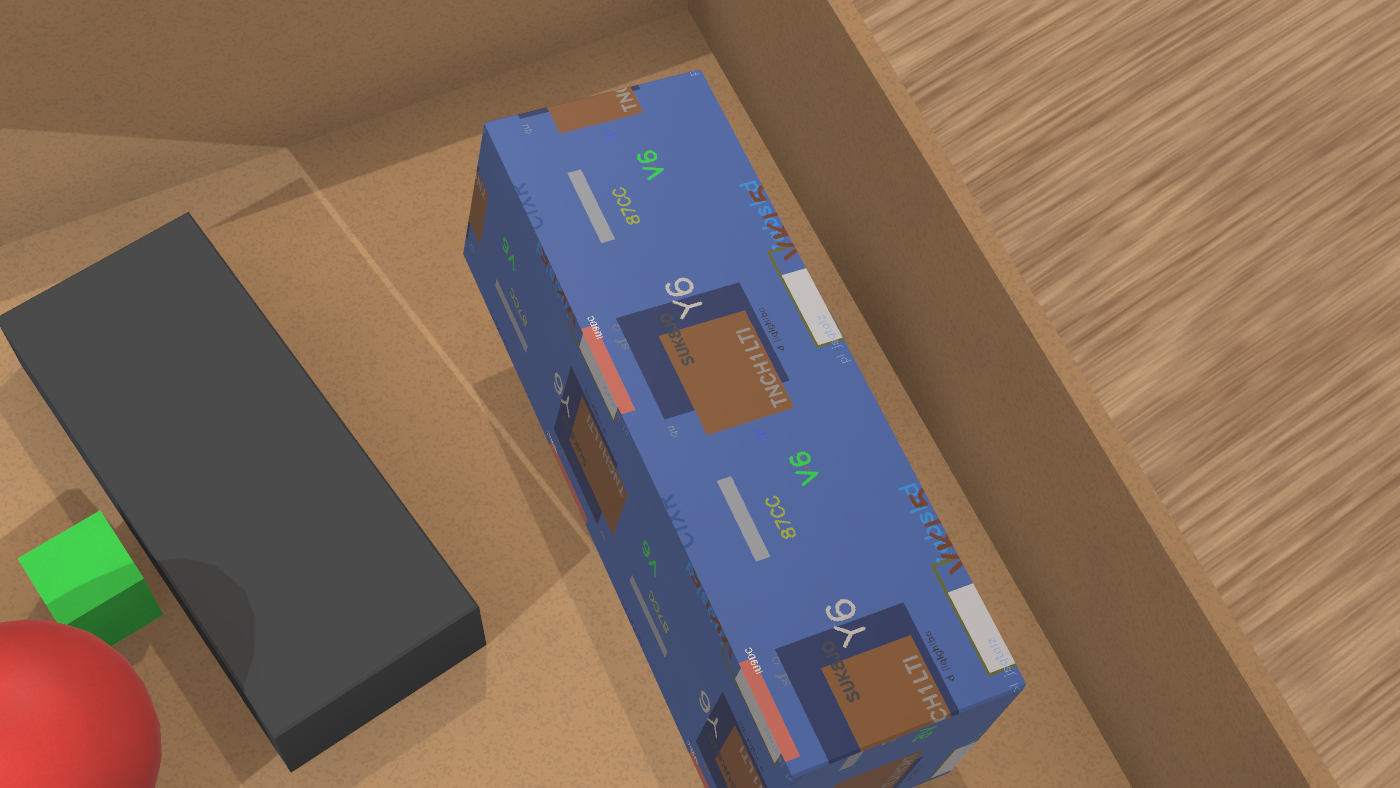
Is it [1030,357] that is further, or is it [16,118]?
[16,118]

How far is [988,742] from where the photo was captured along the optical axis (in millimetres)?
640

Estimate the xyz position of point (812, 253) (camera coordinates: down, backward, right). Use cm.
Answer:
(-5.0, -72.7, 4.0)

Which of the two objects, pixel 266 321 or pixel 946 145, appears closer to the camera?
pixel 266 321

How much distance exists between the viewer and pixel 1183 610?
1.795ft

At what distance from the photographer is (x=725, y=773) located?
57.0 centimetres

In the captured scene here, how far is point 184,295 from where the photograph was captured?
676mm

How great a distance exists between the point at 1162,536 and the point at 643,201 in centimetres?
17.6

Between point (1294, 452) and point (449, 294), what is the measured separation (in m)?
0.294

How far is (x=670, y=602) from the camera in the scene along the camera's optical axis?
57.1cm

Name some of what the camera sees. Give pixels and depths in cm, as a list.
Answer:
- block (91, 581): 63.0 cm

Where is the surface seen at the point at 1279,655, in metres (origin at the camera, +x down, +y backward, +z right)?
(0.084, -0.659, 0.186)

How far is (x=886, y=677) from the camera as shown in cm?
54.0

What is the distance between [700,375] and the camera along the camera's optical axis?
22.63 inches

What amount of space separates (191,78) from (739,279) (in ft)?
0.724

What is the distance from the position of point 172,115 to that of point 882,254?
247mm

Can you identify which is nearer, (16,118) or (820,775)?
(820,775)

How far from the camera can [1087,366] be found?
0.710 m
